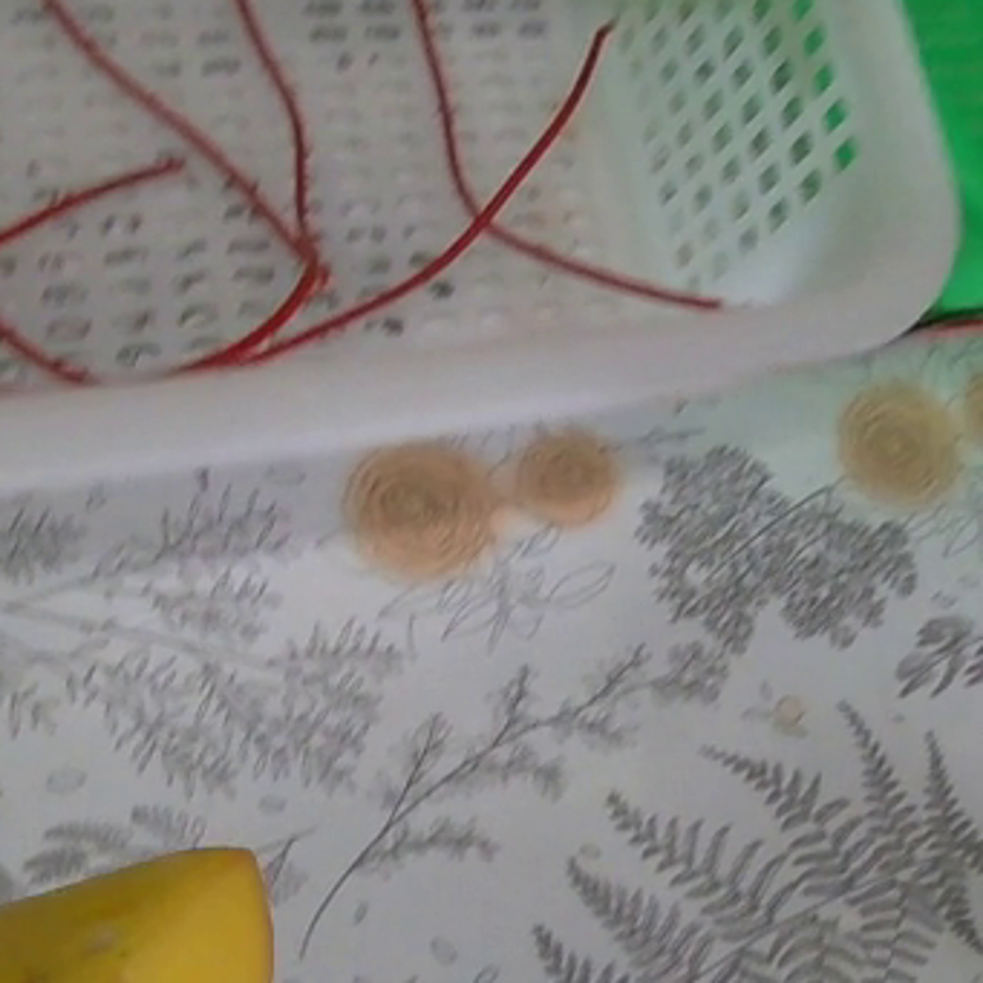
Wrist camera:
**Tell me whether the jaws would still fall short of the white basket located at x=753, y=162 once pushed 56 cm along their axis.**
no

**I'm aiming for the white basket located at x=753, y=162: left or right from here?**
right

